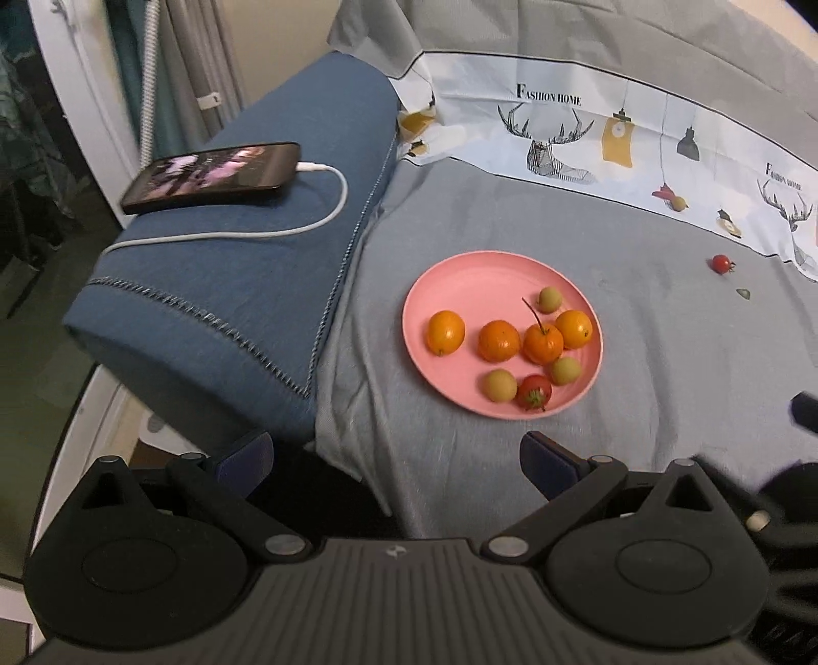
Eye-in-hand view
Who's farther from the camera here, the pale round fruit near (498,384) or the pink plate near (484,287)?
The pink plate sits farther back.
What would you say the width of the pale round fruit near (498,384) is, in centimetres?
roughly 3.2 cm
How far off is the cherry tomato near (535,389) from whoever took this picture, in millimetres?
The depth is 310 mm.
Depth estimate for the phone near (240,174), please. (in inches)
The camera is 10.5 in from the phone near (240,174).
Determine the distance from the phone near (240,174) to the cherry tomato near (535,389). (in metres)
roughly 0.305 m
